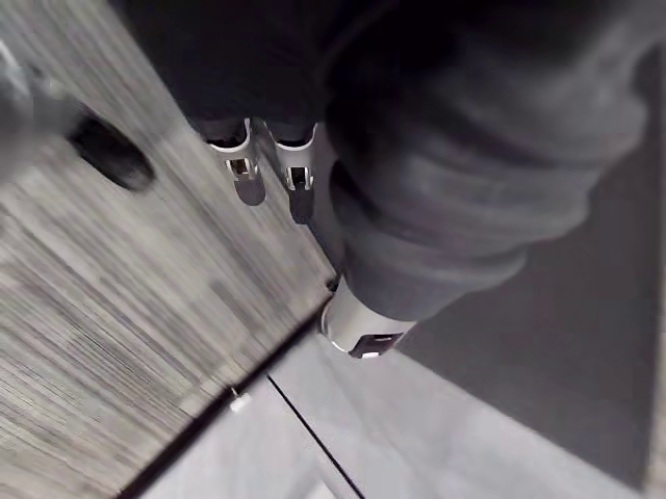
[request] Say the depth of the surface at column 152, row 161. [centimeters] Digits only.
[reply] 56.5
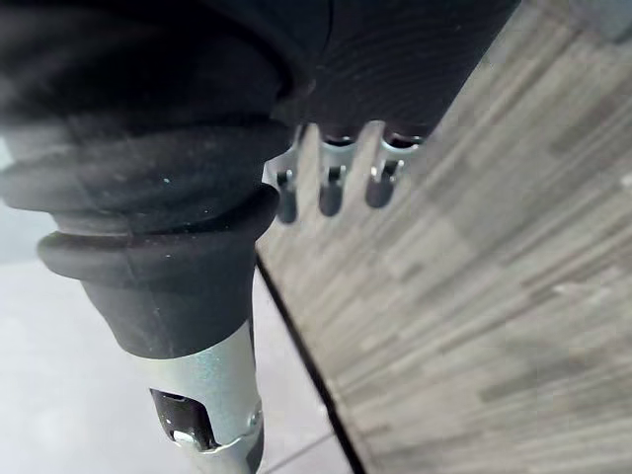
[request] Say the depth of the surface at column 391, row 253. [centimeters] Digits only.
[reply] 80.9
